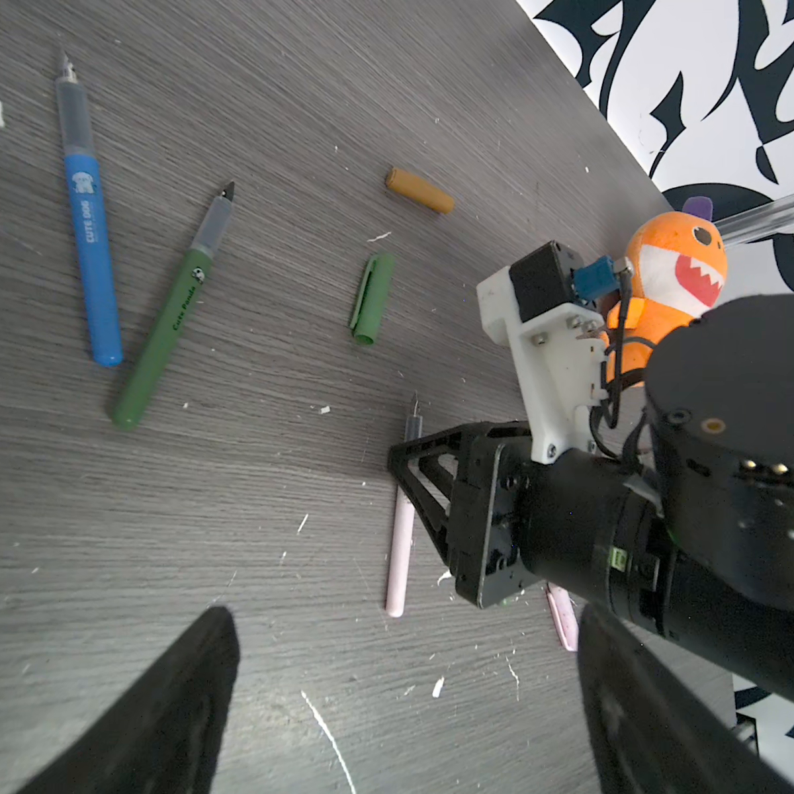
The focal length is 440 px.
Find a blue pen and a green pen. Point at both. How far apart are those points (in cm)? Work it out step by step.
Blue pen: at (88, 227), depth: about 17.8 cm
Green pen: at (168, 323), depth: about 19.4 cm
Gap in the image plane: about 4.1 cm
Depth gap = 19.4 - 17.8 = 1.6 cm
Total distance = sqrt(gap in the image plane^2 + depth gap^2) = sqrt(4.1^2 + 1.6^2) = 4.4 cm
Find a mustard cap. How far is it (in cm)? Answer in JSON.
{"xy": [419, 190], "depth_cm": 31.1}
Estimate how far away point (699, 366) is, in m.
0.112
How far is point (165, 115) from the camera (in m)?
0.213
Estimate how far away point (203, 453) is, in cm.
20.5
